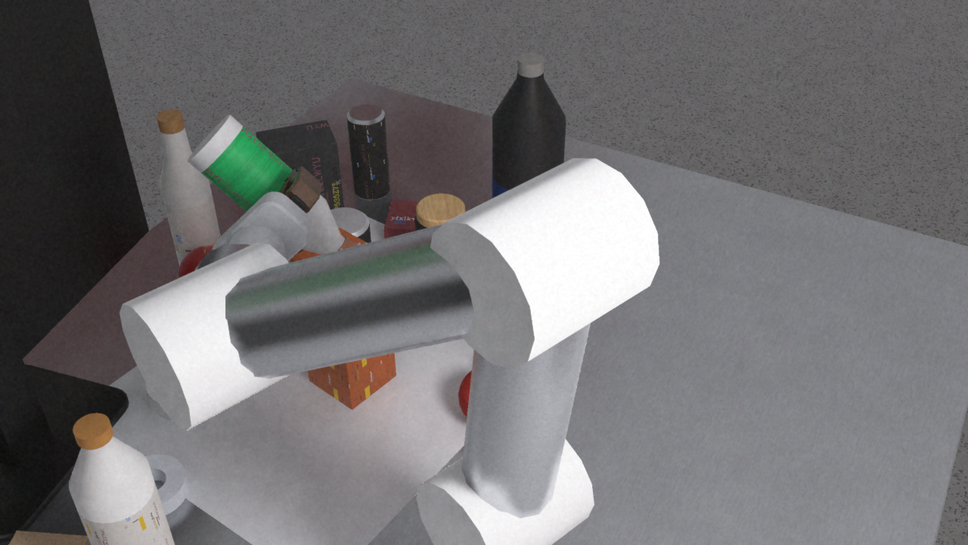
Seen from the camera, of the can @ column 368, row 151 and the surface at column 132, row 136 the further one is the surface at column 132, row 136.
The estimated depth of the surface at column 68, row 523 from the camera is 105 cm.
The z-distance from the camera to the bottle @ column 184, row 189 is 126 cm.
Straight-line distance, the surface at column 344, row 353 to the surface at column 13, row 480: 58 cm.
For the surface at column 536, row 360 versus the surface at column 640, row 2, closer to the camera is the surface at column 536, row 360.
The surface at column 346, row 152 sits deeper in the scene than the surface at column 344, row 353, by 90 cm.
Seen from the camera, the surface at column 13, row 480 lies at a depth of 108 cm.
Going straight from the can @ column 368, row 151 to the bottle @ column 184, row 189 covers 28 cm.
